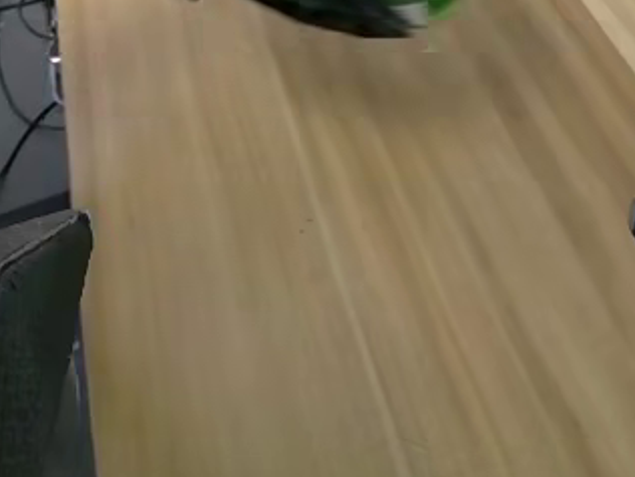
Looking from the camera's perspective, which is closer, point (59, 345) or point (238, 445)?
point (59, 345)

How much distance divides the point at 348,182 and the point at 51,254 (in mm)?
216

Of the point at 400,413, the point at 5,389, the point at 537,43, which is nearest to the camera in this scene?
the point at 5,389

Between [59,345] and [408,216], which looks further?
[408,216]

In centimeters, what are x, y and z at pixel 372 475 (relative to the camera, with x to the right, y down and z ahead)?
(1.6, 7.1, 24.6)

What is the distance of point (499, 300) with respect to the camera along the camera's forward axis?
266mm

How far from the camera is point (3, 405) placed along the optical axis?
75 millimetres

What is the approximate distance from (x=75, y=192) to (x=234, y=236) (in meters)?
0.076

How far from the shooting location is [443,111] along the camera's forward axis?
0.309 m

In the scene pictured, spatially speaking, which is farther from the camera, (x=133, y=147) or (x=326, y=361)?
(x=133, y=147)

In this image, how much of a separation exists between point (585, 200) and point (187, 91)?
0.558 feet

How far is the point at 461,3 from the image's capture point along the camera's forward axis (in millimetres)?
337

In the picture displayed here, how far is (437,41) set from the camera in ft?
1.076

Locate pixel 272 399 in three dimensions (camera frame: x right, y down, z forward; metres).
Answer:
(-0.015, 0.052, 0.263)

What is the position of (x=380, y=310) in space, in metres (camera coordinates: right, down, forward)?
(0.021, 0.024, 0.272)

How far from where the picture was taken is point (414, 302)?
271 millimetres

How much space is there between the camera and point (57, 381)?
0.090 meters

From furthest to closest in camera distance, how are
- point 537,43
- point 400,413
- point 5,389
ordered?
point 537,43, point 400,413, point 5,389

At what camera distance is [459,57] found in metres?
0.321

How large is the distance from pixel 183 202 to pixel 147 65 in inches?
3.19

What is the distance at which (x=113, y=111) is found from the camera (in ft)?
1.118

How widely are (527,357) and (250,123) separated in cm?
14.4
